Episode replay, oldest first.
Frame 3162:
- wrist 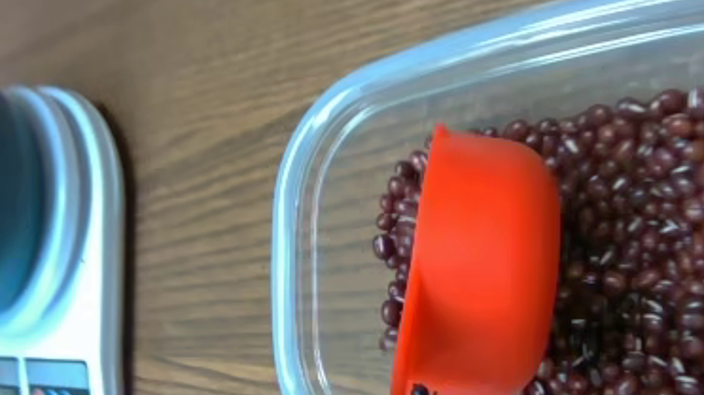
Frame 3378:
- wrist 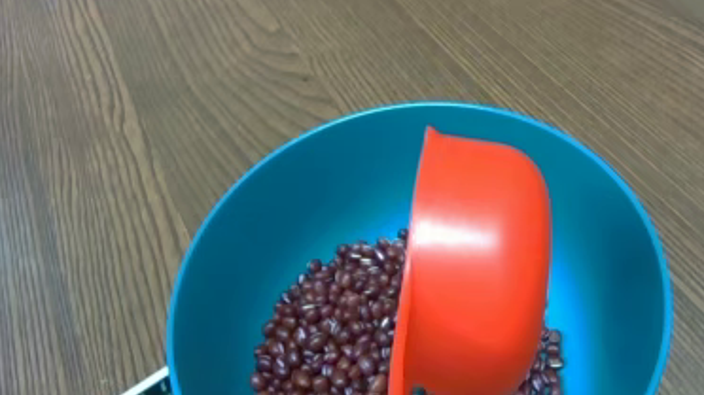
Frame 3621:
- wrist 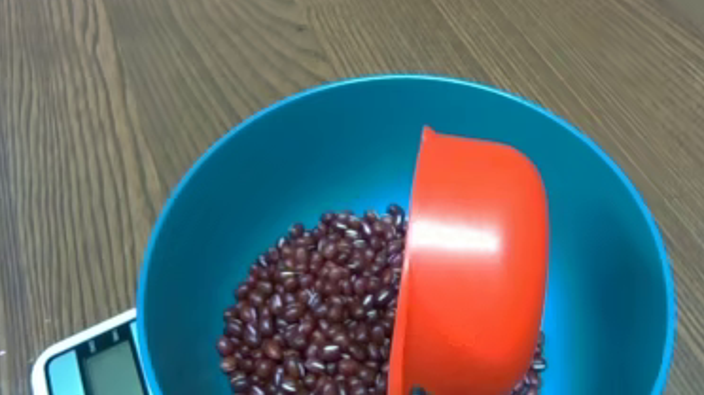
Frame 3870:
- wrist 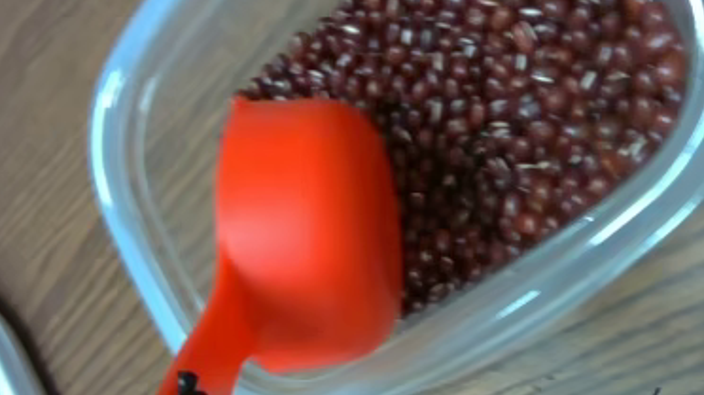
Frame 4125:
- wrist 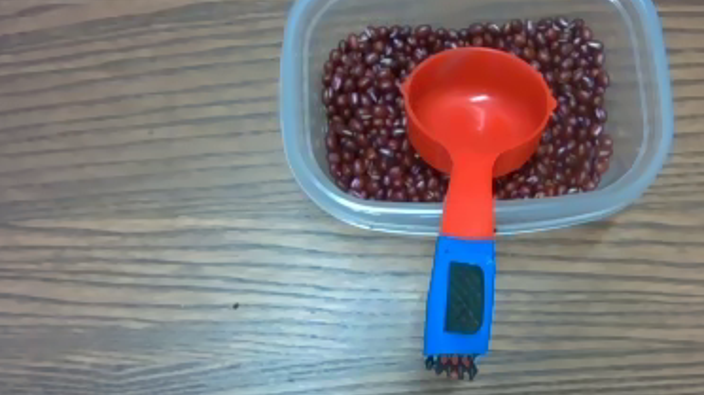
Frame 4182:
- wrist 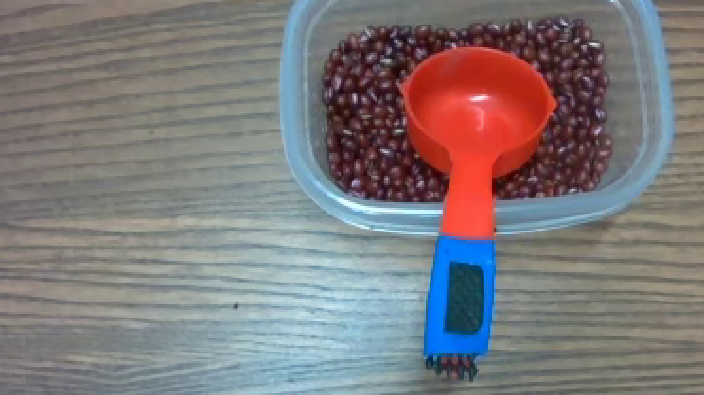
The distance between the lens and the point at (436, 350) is 0.20 metres.
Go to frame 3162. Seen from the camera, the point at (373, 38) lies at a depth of 0.27 metres.
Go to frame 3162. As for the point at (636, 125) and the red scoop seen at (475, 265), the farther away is the point at (636, 125).
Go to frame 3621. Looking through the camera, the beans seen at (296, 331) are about 0.22 metres away.
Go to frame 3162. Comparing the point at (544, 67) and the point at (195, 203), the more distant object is the point at (195, 203).
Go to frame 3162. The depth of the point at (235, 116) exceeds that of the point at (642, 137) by 0.16 metres.
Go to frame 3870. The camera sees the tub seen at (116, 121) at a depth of 0.18 metres.
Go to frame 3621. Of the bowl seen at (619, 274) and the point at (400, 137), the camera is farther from the point at (400, 137).
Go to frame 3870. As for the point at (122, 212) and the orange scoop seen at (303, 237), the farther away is the point at (122, 212).
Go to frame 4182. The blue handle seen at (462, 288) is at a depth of 0.21 metres.
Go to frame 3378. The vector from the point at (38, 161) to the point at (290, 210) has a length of 0.25 metres.
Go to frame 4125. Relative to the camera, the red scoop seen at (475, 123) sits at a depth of 0.29 metres.
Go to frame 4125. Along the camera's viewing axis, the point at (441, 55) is 0.28 metres out.
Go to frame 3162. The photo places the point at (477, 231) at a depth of 0.13 metres.
